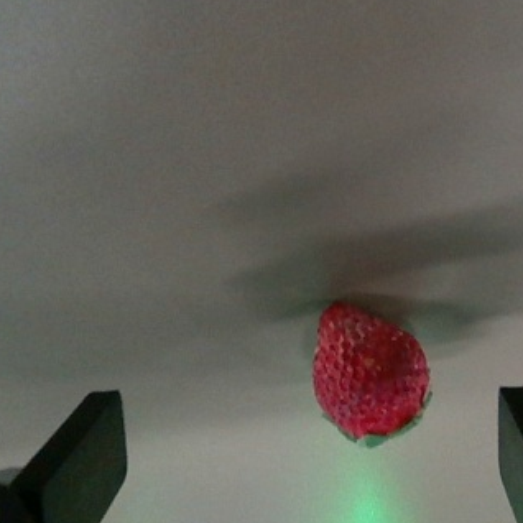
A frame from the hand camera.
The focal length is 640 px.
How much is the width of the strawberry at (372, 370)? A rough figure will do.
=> ~3 cm
